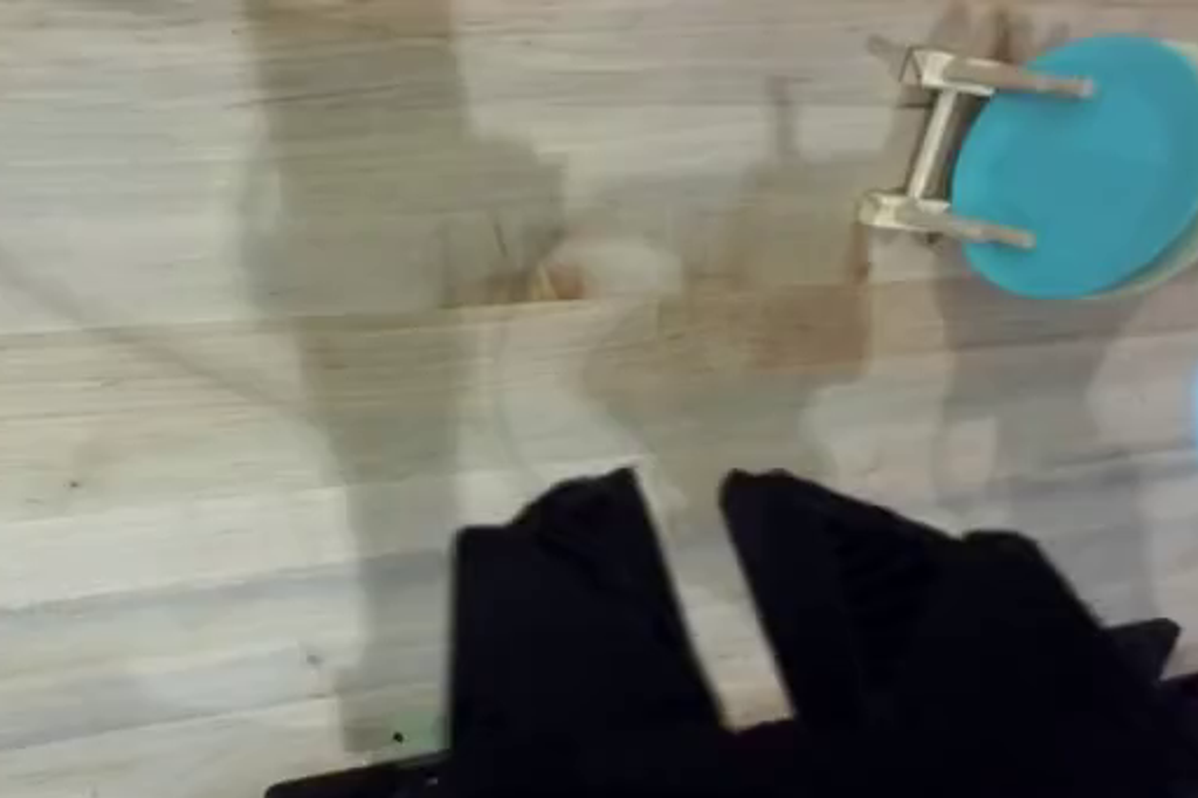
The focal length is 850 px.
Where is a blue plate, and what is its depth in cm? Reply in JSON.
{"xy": [1089, 172], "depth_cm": 38.2}
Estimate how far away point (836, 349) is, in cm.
48.2
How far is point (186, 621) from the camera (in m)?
0.451
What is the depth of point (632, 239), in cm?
42.3
